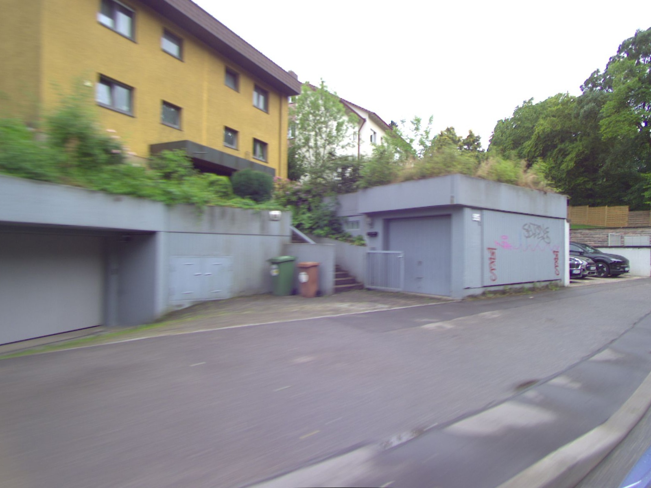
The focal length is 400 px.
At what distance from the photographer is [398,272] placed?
458 inches

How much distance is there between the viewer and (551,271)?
489 inches

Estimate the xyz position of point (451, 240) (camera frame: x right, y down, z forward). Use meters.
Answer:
(3.40, -0.08, 10.73)

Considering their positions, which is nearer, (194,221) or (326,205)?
(194,221)

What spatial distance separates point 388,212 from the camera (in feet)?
39.9

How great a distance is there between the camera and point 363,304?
900cm

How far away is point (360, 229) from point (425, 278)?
112 inches

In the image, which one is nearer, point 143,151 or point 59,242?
point 59,242

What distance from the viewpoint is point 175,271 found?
1048 cm

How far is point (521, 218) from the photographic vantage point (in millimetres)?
11494

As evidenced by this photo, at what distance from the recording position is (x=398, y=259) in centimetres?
1165

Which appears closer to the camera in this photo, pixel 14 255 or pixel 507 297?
pixel 14 255

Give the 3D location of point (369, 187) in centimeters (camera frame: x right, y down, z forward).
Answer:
(137, -167, 1231)

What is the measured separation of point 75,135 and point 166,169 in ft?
7.19

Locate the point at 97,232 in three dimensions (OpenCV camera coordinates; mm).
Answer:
(-5424, -276, 9904)

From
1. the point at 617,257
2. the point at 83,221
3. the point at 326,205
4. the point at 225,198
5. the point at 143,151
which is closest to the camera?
the point at 83,221

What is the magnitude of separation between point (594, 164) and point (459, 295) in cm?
3377

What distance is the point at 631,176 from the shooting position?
34.0 metres

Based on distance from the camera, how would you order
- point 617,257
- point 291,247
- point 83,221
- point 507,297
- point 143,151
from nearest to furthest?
point 83,221 → point 507,297 → point 291,247 → point 143,151 → point 617,257

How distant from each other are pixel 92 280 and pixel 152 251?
5.10 ft

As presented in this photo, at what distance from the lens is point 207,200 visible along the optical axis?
1113 cm

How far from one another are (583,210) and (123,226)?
39.0 meters

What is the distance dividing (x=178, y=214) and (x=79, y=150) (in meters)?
2.54
